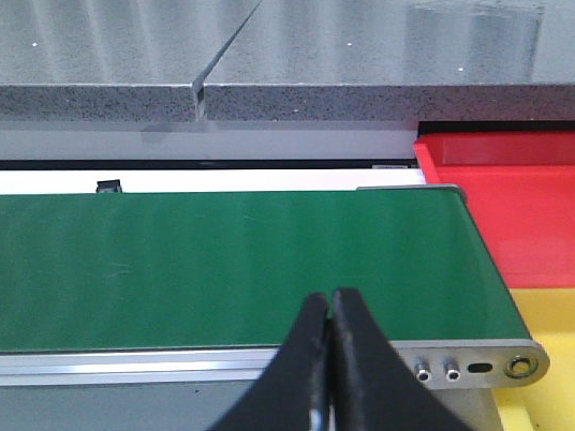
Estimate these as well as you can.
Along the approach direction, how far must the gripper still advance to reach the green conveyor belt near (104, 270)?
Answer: Approx. 16.5 cm.
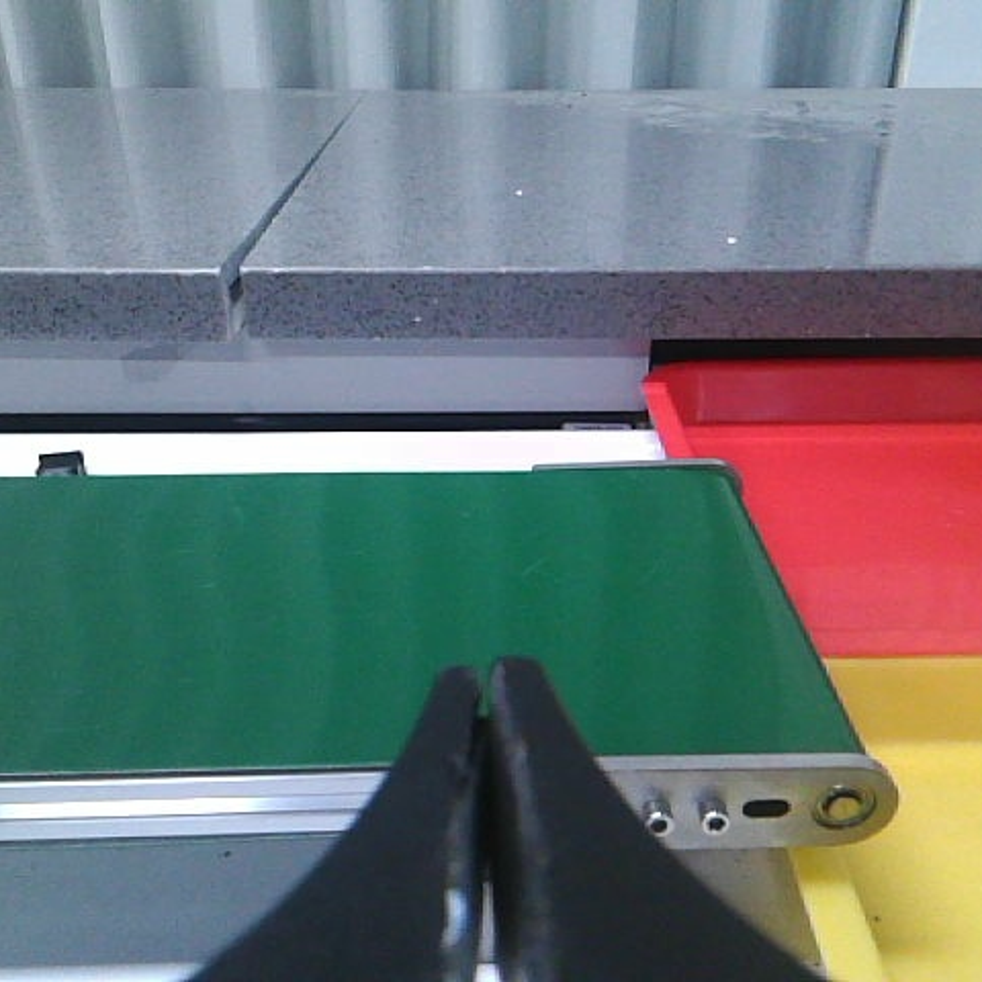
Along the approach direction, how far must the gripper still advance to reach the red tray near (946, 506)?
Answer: Approx. 35.4 cm.
